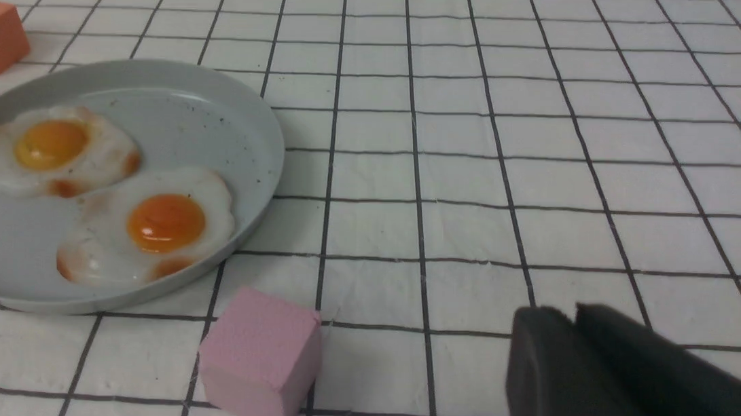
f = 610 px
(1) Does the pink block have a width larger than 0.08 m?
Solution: No.
